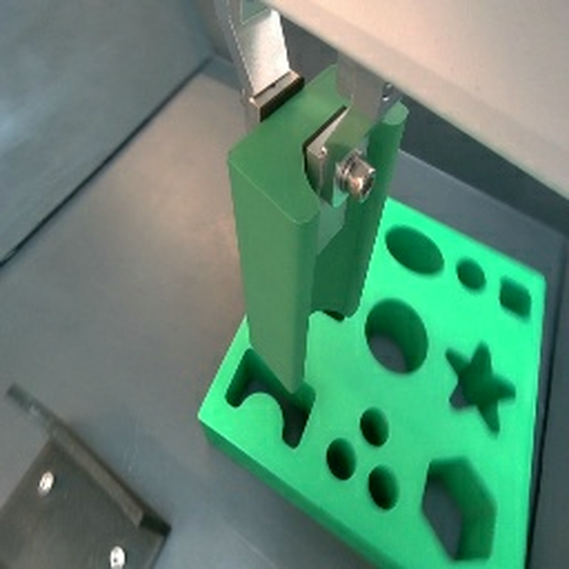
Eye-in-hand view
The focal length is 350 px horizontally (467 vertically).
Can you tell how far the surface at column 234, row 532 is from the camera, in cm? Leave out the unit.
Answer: 26.8
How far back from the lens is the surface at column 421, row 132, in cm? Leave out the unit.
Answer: 42.6
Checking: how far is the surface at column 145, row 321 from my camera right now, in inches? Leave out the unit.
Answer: 13.3
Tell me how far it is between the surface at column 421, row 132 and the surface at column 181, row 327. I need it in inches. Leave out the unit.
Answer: 13.1
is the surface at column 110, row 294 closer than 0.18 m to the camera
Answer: no
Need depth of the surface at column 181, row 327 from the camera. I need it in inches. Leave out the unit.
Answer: 13.3
